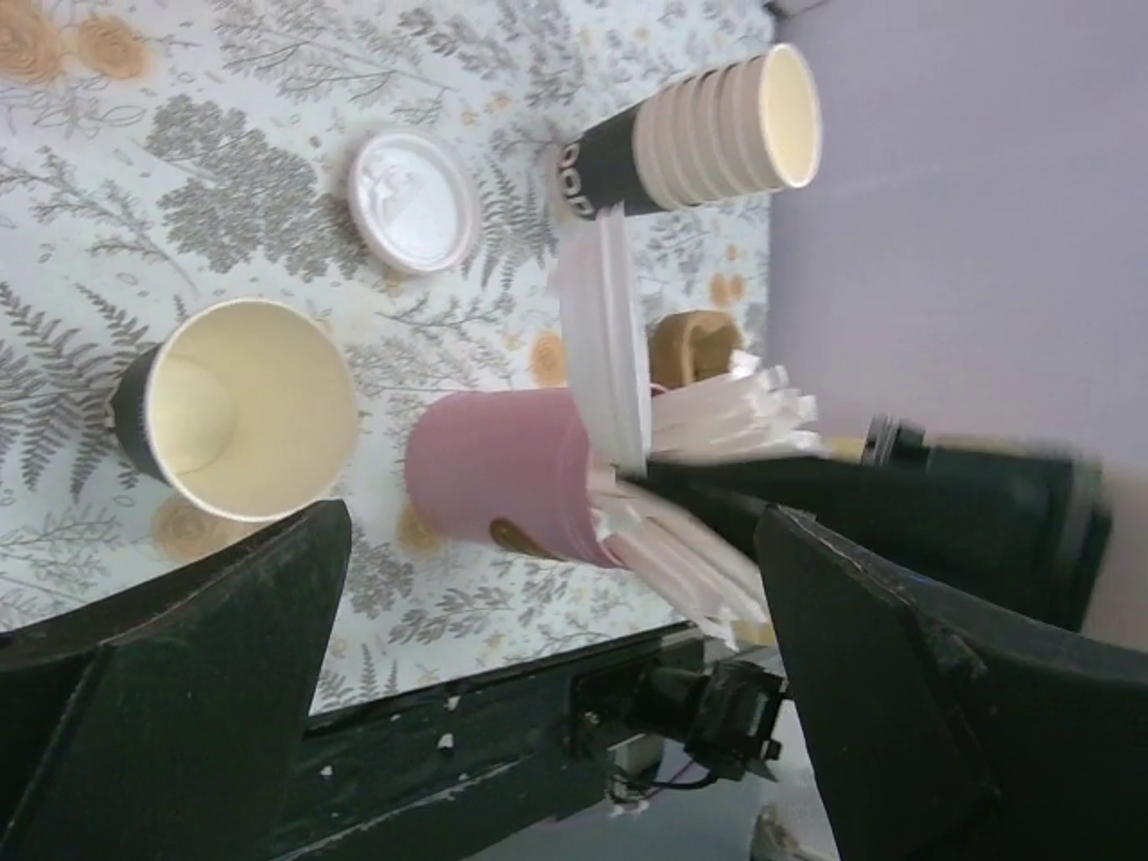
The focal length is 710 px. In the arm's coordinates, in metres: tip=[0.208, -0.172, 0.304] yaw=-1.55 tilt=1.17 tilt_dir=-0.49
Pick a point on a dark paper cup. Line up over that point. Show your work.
Dark paper cup: pixel (596, 165)
Going straight down, the gripper lands at: (200, 498)
Gap right in the image ≈ 0.290 m
Gap up in the image ≈ 0.238 m
Image right, in the arm's axes = (cos(yaw), sin(yaw)) = (cos(-1.55), sin(-1.55)) = (0.021, -1.000)
Image up, in the arm's axes = (-sin(yaw), cos(yaw)) = (1.000, 0.021)
Move = gap right × image right + gap up × image up = 0.290 × (0.021, -1.000) + 0.238 × (1.000, 0.021) = (0.244, -0.285) m
Goal = tip + move = (0.208, -0.172) + (0.244, -0.285) = (0.452, -0.457) m
Length of the move = √(0.244² + (-0.285)²) = 0.375 m
Lined up before the move (within 0.02 m)? 0.375 ≥ 0.02, so no
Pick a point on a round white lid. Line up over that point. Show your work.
Round white lid: pixel (413, 192)
Going straight down, the gripper lands at: (200, 498)
Gap right in the image ≈ 0.160 m
Gap up in the image ≈ 0.190 m
Image right, in the arm's axes = (cos(yaw), sin(yaw)) = (cos(-1.55), sin(-1.55)) = (0.021, -1.000)
Image up, in the arm's axes = (-sin(yaw), cos(yaw)) = (1.000, 0.021)
Move = gap right × image right + gap up × image up = 0.160 × (0.021, -1.000) + 0.190 × (1.000, 0.021) = (0.193, -0.156) m
Goal = tip + move = (0.208, -0.172) + (0.193, -0.156) = (0.401, -0.328) m
Length of the move = √(0.193² + (-0.156)²) = 0.248 m
Lined up before the move (within 0.02 m)? 0.248 ≥ 0.02, so no
